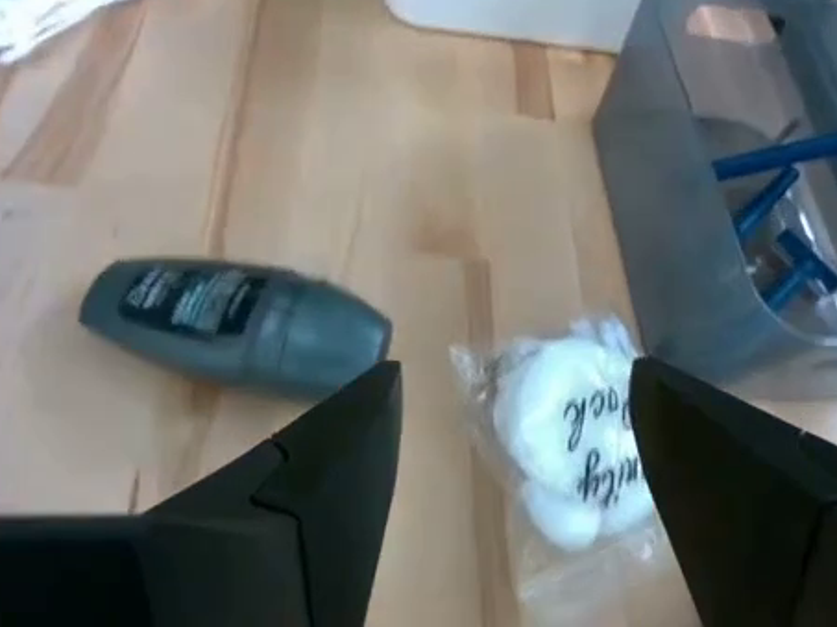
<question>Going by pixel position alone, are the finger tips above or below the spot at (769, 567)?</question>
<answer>above</answer>
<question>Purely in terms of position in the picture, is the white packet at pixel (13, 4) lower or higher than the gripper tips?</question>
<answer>higher</answer>
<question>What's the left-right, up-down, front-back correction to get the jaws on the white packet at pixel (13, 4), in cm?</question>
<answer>left 21.0, up 8.0 and forward 19.2</answer>
